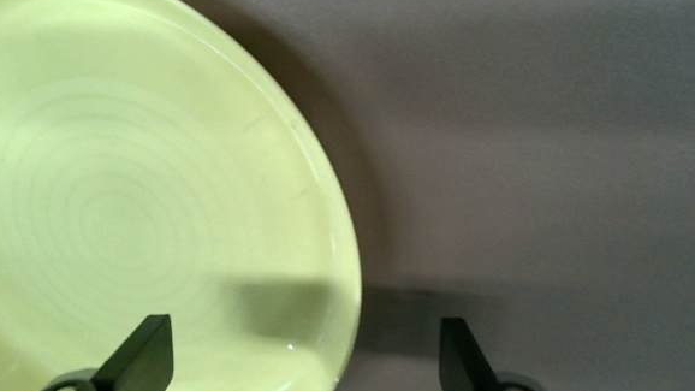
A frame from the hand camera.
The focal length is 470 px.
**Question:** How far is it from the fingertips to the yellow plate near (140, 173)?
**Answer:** The fingertips are 7.9 cm from the yellow plate near (140, 173).

